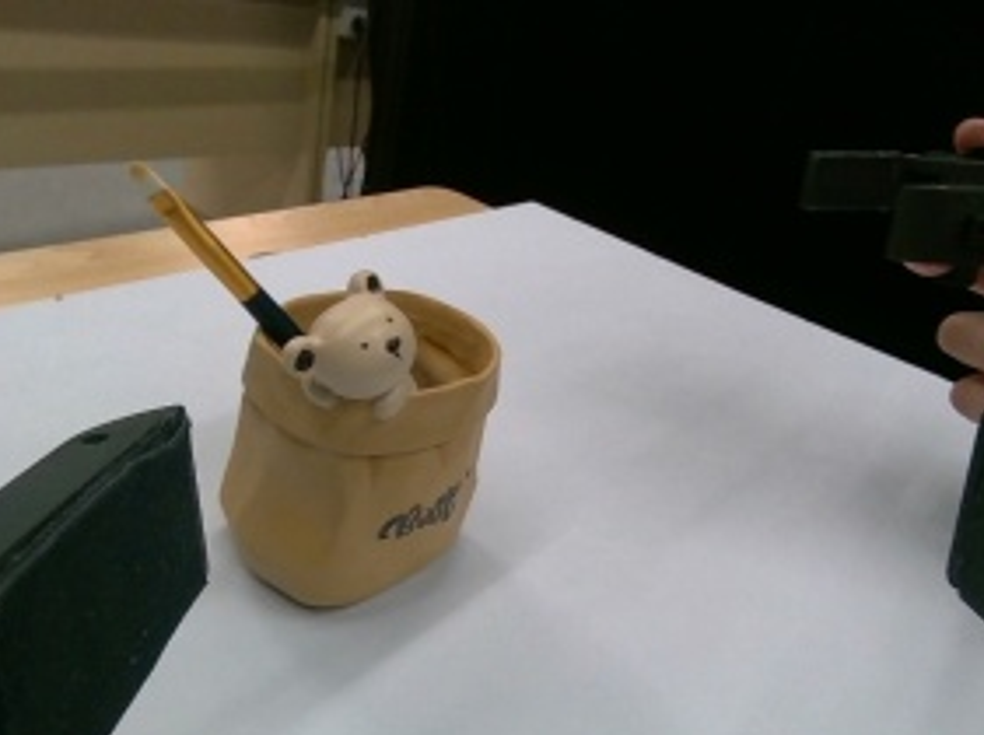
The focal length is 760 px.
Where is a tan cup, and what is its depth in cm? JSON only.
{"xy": [351, 484], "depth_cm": 21.3}
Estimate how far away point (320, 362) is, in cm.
18.6
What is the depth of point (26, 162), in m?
1.416
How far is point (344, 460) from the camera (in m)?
0.209
